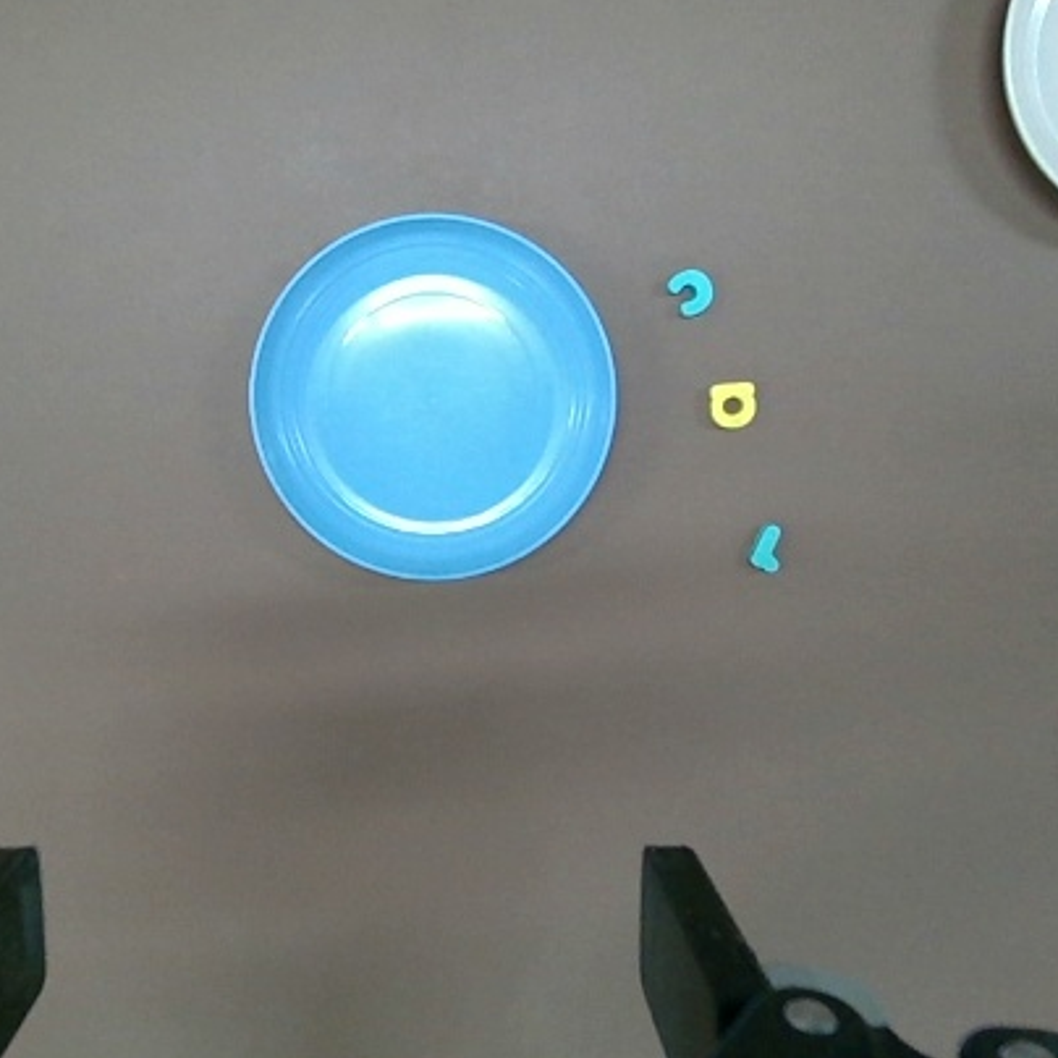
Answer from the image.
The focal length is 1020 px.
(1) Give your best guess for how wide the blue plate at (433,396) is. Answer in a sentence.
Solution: The blue plate at (433,396) has a width of 19.7 centimeters.
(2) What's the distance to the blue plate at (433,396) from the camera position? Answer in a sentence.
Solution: The distance from the camera to the blue plate at (433,396) is 56.3 centimeters.
